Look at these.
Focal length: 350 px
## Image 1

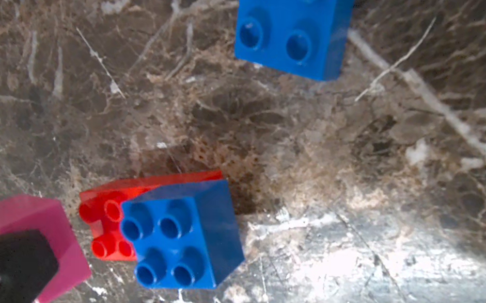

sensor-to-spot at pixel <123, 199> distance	162 mm
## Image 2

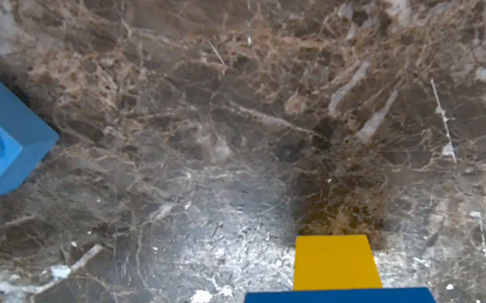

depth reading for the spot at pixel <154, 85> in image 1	169 mm
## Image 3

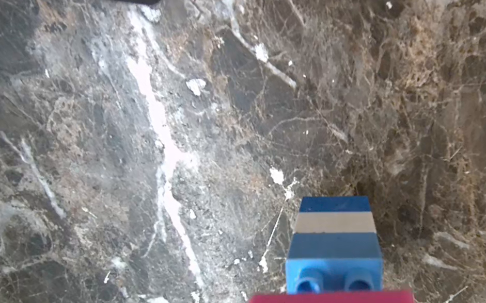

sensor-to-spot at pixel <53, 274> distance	258 mm
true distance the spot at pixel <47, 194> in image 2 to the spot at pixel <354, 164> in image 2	132 mm
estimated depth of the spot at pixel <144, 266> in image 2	173 mm
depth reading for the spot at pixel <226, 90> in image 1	150 mm
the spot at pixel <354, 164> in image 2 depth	141 mm
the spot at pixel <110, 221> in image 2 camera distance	171 mm
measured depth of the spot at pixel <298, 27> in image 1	109 mm
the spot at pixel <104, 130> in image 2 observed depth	161 mm
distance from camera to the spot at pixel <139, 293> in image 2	178 mm
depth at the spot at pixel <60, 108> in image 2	163 mm
